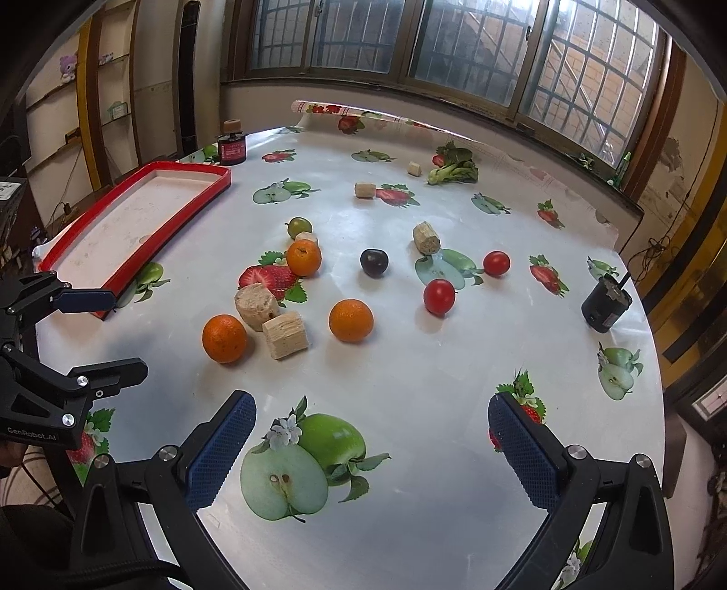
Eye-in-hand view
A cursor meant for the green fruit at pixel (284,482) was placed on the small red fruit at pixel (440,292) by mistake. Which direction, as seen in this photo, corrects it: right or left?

left

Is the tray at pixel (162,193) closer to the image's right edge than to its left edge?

no

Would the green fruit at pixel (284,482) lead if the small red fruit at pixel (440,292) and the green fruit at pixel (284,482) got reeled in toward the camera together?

yes

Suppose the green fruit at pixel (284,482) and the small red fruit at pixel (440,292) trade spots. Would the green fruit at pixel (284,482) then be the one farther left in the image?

no

